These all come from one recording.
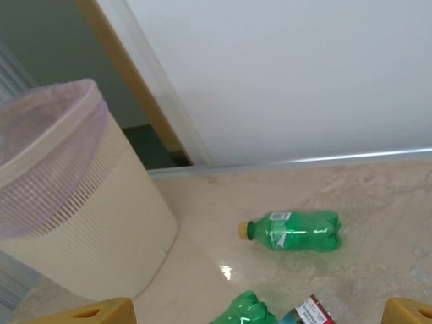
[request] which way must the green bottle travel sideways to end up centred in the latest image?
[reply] Left
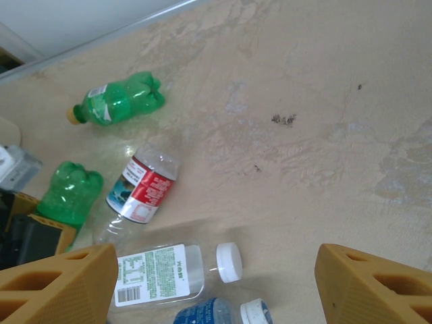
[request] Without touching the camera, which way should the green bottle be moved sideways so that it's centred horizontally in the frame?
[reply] Right
